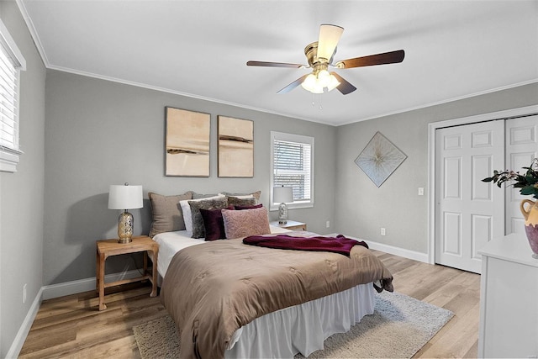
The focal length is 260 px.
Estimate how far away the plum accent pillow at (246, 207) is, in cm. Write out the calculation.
Endpoints: (234, 208), (263, 205)
True size ~ 36.4 cm
Size in pixels = sqrt((263 - 234)**2 + (208 - 205)**2) = 29 px
Depth = focal length * true size / size in pixels = 260 * 36.4 / 29 = 326.3 cm
